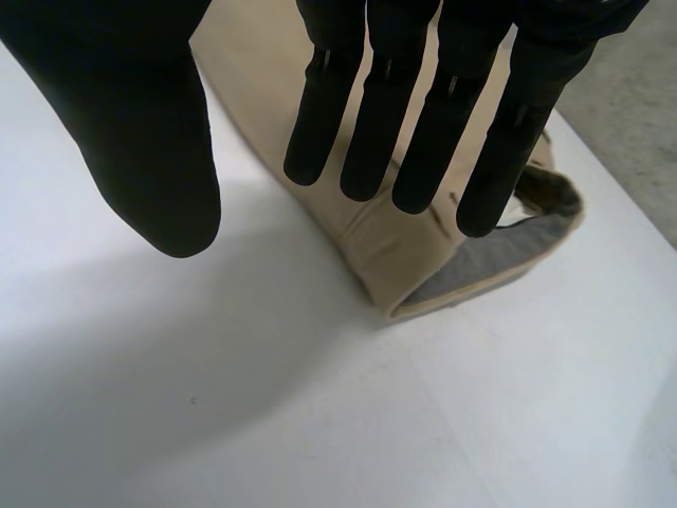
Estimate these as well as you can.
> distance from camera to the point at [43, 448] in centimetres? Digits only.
12.6
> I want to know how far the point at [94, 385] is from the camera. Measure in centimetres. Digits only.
13.9
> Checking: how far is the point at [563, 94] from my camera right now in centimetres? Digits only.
61.6
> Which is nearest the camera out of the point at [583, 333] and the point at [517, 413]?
point at [517, 413]
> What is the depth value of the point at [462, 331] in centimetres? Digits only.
23.2
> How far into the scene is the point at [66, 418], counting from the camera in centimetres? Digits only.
13.2
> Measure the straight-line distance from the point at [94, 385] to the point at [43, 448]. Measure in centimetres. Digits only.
2.1
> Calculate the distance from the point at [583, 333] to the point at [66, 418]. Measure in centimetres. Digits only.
30.9
